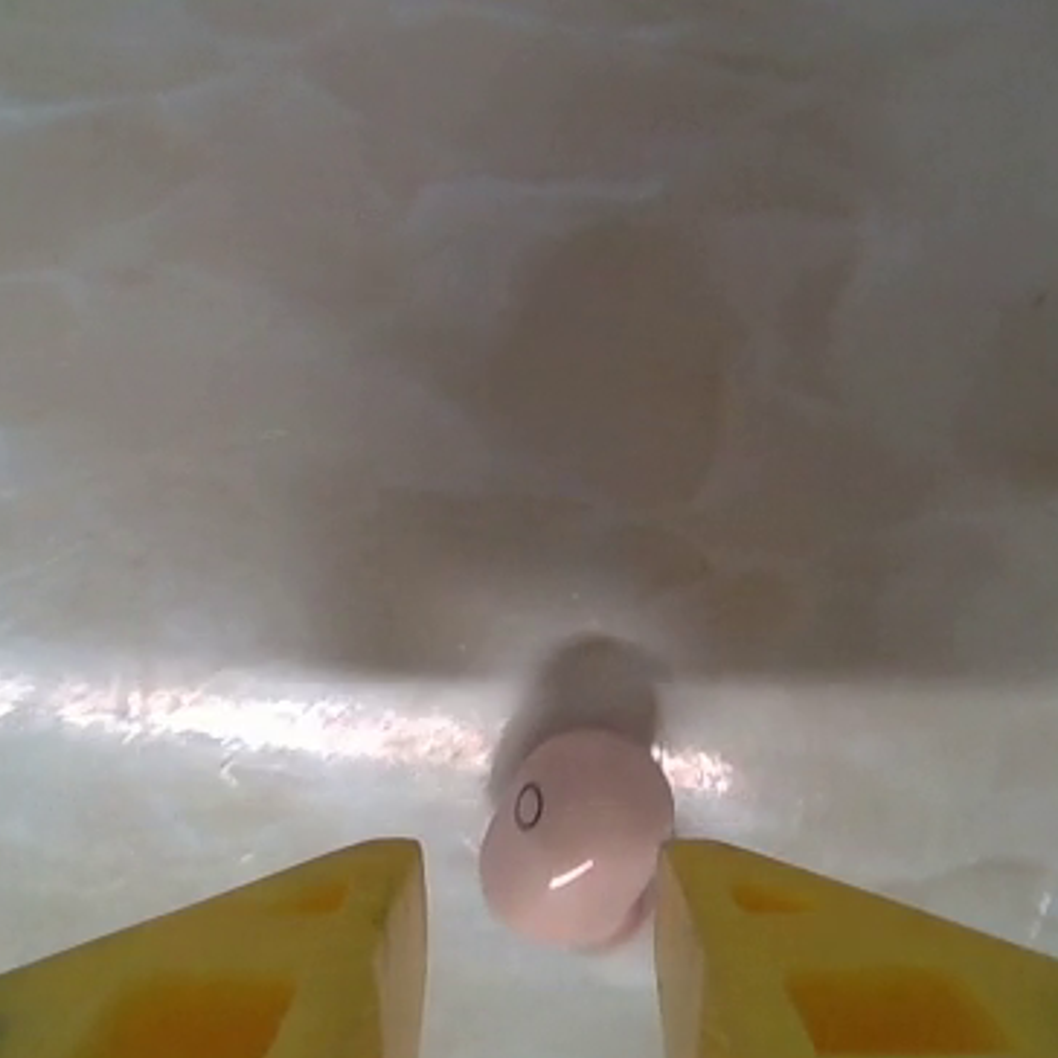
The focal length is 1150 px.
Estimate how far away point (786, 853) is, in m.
0.12
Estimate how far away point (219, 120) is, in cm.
9.6
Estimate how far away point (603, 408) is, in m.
0.10
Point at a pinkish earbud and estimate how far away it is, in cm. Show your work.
Pixel: (582, 821)
Edge pixels: (545, 939), (608, 734)
Size in the image = sqrt((608 - 545)^2 + (939 - 734)^2) = 214 px
Physical size: about 1.9 cm
Depth = focal length * physical size / size in the image = 1150 * 1.9 / 214 = 10.2 cm
